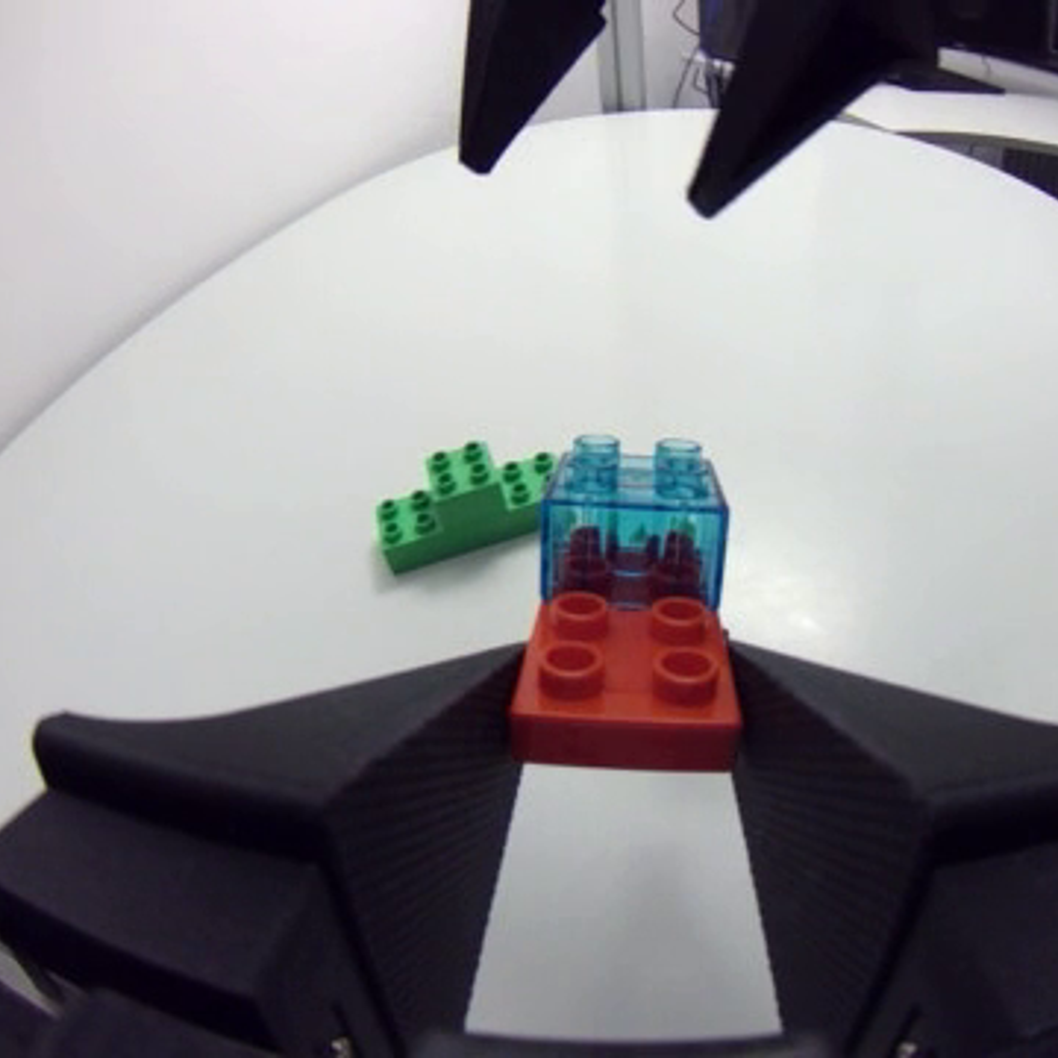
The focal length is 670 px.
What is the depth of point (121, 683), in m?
0.26
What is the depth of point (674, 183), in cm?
66.7
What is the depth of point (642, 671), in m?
0.10
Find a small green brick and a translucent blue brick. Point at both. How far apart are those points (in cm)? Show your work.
Small green brick: at (471, 512), depth ~ 30.3 cm
Translucent blue brick: at (636, 515), depth ~ 11.3 cm
Gap in the image plane ~ 7.2 cm
Depth gap = 30.3 - 11.3 = 19.0 cm
Distance = sqrt(gap in the image plane**2 + depth gap**2) = sqrt(7.2**2 + 19.0**2) = 20.3 cm
